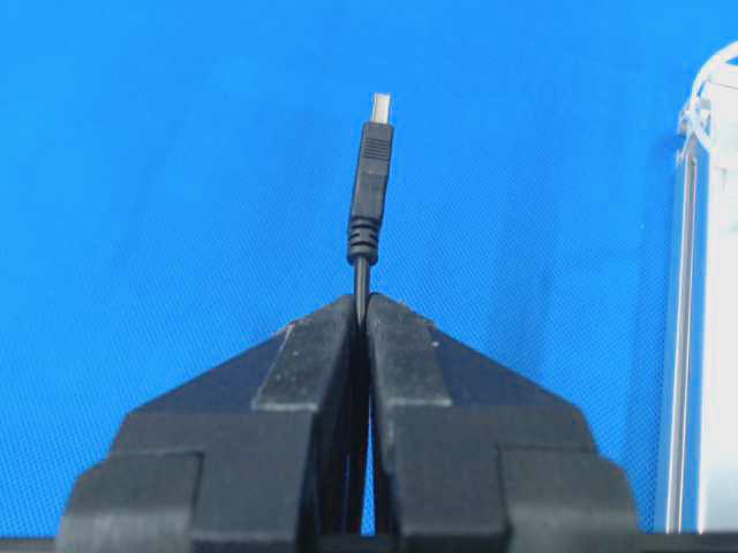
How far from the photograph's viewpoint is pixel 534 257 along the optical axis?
0.249m

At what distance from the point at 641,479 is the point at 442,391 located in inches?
5.50

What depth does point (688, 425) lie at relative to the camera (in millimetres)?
206

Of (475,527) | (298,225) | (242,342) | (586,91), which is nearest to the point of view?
(475,527)

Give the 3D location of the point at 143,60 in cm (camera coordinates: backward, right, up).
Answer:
(-28.3, -8.4, 8.6)

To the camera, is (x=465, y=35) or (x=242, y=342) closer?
(x=242, y=342)

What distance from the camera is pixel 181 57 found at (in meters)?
0.285

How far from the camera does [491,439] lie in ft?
0.281

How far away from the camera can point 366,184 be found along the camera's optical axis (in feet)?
0.486

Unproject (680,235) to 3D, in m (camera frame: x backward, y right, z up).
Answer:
(-0.244, 0.103, 0.017)

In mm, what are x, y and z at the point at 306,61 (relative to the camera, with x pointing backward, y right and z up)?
(-287, -22, 86)

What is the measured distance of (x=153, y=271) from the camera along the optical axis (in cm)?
24.0

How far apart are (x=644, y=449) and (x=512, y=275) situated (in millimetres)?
66

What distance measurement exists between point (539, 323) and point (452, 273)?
0.032 metres

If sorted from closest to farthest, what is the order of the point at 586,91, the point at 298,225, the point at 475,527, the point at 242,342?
1. the point at 475,527
2. the point at 242,342
3. the point at 298,225
4. the point at 586,91

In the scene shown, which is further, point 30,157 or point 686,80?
point 686,80

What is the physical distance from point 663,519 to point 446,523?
0.149 metres

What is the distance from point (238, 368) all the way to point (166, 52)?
0.211m

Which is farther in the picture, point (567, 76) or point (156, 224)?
point (567, 76)

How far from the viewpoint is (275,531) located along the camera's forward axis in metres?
0.079

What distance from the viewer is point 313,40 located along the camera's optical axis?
0.292 meters

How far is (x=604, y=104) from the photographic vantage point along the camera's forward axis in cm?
28.3

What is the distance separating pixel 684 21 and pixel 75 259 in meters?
0.254
